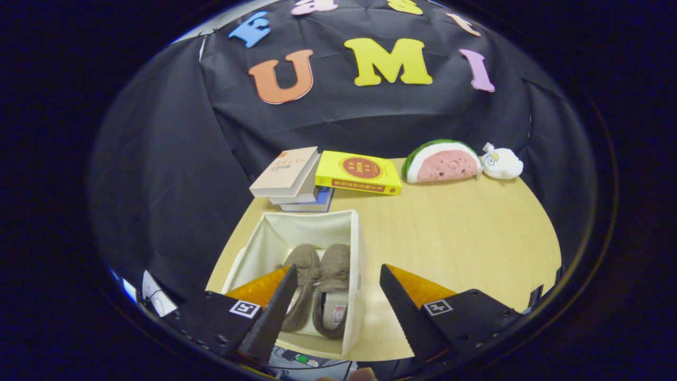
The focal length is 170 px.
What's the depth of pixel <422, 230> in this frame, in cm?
about 38.9 cm
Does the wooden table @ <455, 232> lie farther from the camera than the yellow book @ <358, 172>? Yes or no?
no
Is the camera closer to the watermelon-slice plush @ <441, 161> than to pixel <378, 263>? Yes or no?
no
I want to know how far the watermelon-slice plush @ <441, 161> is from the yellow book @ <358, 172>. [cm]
about 27.5 cm
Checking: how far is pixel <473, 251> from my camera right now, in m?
about 0.296 m
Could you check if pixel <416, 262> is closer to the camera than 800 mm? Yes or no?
yes
